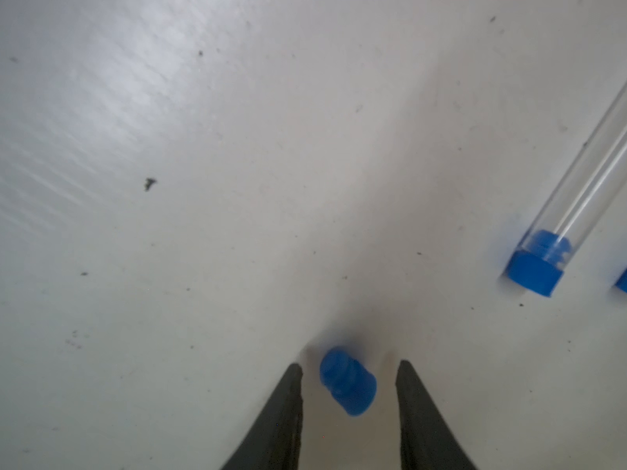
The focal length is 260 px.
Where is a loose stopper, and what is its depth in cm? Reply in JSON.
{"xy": [348, 380], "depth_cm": 9.9}
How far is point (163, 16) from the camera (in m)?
0.06
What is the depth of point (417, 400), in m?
0.08
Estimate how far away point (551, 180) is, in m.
0.10
